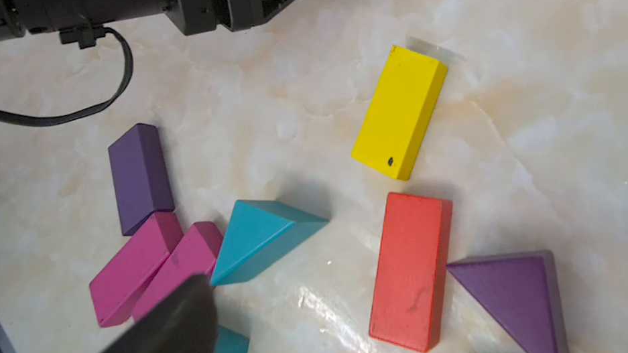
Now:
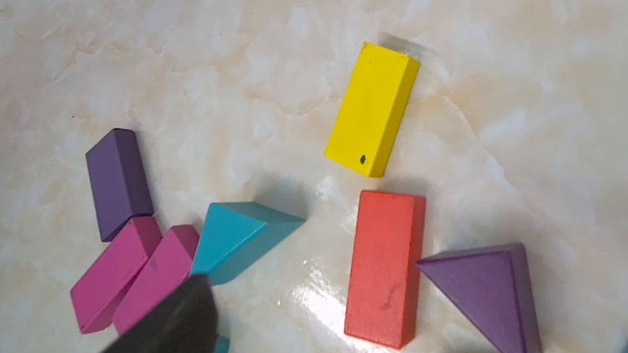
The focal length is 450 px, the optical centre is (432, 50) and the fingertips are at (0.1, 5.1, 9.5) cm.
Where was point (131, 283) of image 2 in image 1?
[152, 278]
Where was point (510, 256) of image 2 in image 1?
[541, 262]
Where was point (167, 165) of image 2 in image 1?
[189, 162]
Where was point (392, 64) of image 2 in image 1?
[421, 68]
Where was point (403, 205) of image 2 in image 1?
[429, 208]
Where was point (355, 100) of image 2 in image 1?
[382, 102]
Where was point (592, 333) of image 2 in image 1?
[622, 343]
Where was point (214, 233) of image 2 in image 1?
[238, 230]
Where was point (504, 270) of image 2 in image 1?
[536, 276]
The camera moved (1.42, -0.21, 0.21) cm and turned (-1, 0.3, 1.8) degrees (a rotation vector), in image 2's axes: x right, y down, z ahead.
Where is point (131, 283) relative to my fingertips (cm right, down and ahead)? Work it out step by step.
Match in image 1: (152, 278)
Lens distortion: small
Corrected for the turn = (152, 278) rotated by (1, -0.3, -1.8) degrees = (158, 278)
Shift in x = 158 - 131 = 27 px
Pixels from centre = 158 - 432 = -274 px
Depth = (focal length * move right - pixels from centre * move ahead) / shift = (450 * 1.42 - (-274) * 0.21) / 27 = (639 - (-57.54)) / 27 = 696.54 / 27 = 25.8 cm
Right of the camera ~ -17.3 cm
Down from the camera ~ 12.5 cm
Offset = (right, down, depth) - fingertips = (-17.3, 12.5, 25.8) - (0.1, 5.1, 9.5) = (-17.4, 7.4, 16.3) cm
If I closed now, would that point be between the fingertips? no
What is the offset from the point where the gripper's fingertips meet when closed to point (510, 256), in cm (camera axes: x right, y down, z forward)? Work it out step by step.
Match in image 1: (541, 262)
Lens distortion: small
Corrected for the turn = (541, 262) rotated by (1, -0.3, -1.8) degrees = (544, 249)
Shift in x = 544 - 510 = 34 px
Pixels from centre = 544 - 432 = 112 px
Depth = (focal length * move right - pixels from centre * move ahead) / shift = (450 * 1.42 - 112 * 0.21) / 34 = (639 - 23.52) / 34 = 615.48 / 34 = 18.1 cm
Right of the camera ~ 3.1 cm
Down from the camera ~ 7.7 cm
Offset = (right, down, depth) - fingertips = (3.1, 7.7, 18.1) - (0.1, 5.1, 9.5) = (3.0, 2.6, 8.6) cm
If I closed now, would that point be between the fingertips? no
